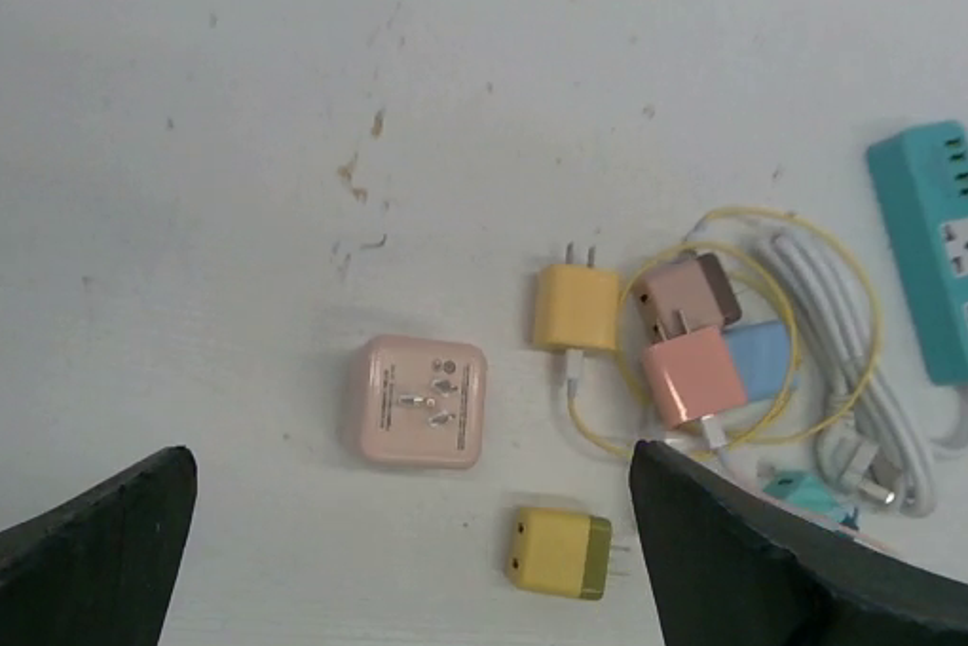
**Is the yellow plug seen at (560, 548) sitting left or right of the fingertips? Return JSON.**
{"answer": "right"}

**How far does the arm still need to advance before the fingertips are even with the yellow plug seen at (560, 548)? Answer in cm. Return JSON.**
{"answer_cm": 8.2}

